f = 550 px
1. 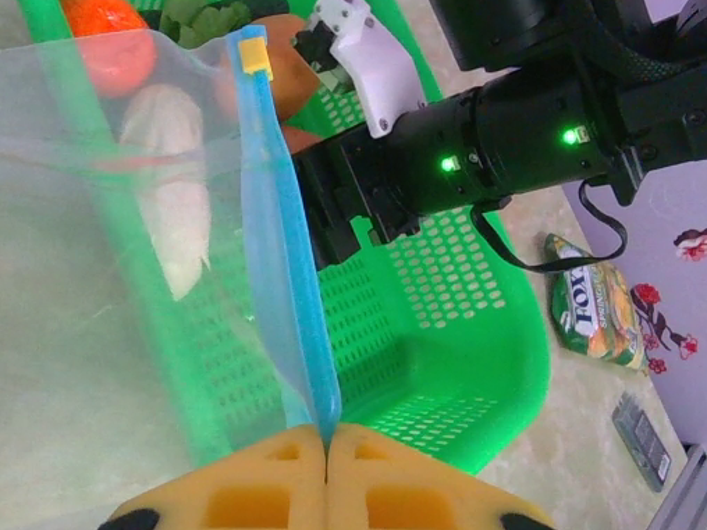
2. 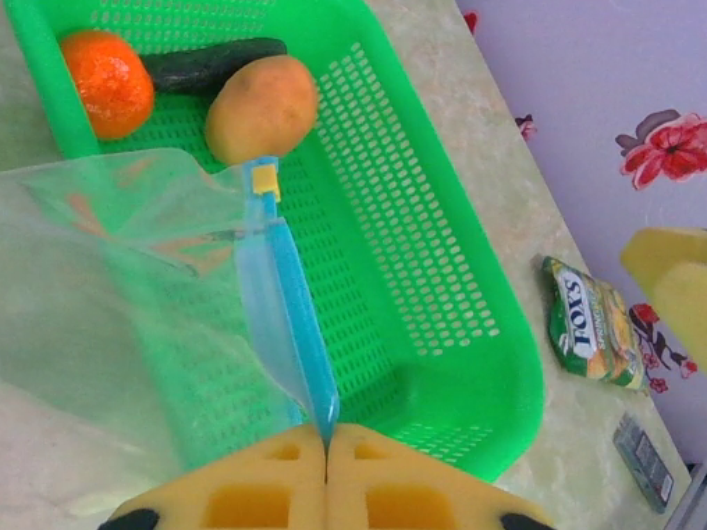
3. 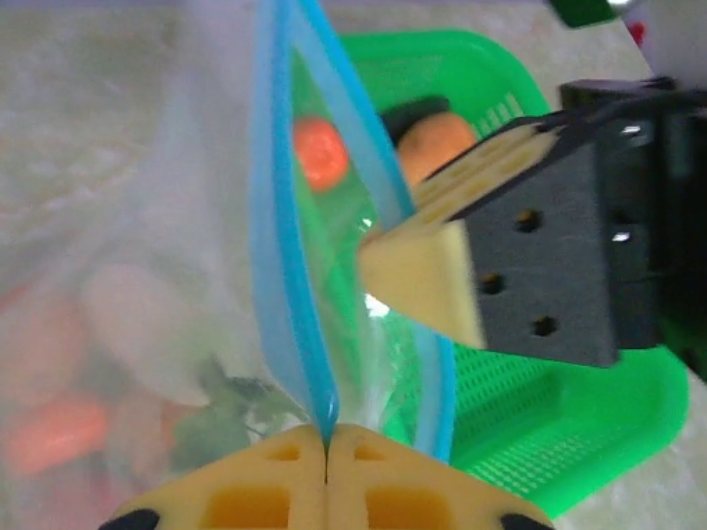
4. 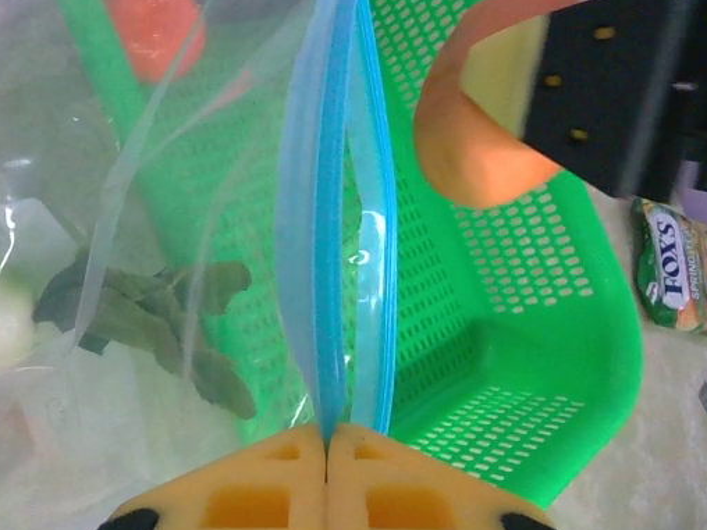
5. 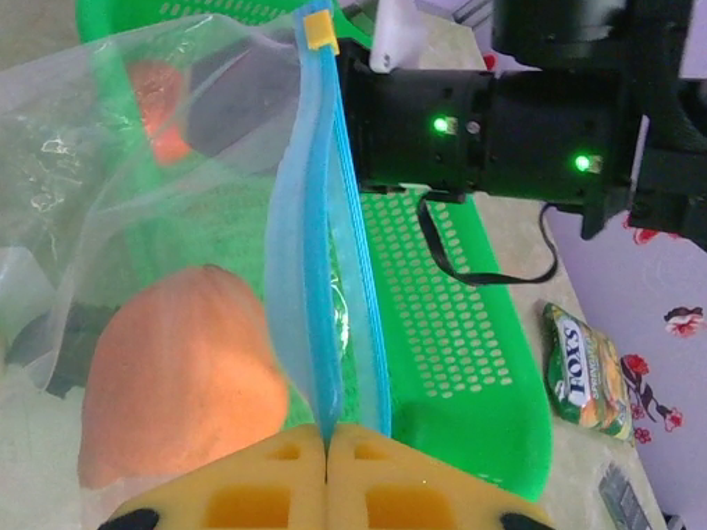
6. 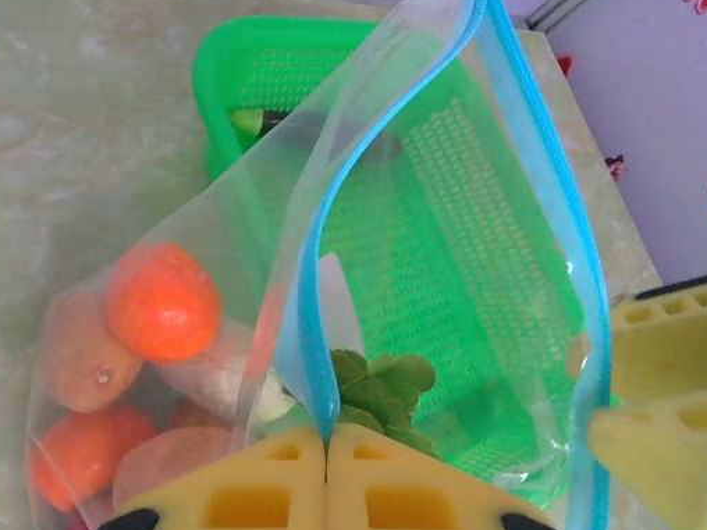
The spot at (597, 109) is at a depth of 0.81 m.
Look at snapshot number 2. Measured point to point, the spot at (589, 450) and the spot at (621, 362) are 0.11 m apart.
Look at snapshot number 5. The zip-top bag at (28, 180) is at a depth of 0.27 m.
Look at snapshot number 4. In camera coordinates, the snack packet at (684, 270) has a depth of 0.56 m.
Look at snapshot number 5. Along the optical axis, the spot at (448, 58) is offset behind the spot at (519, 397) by 0.30 m.
